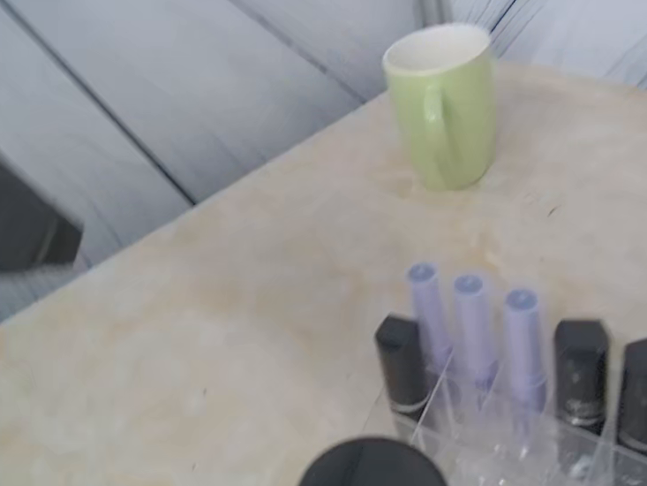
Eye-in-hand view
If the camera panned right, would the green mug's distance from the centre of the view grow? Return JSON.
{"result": "no"}
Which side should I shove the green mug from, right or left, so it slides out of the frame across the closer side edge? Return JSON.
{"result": "left"}
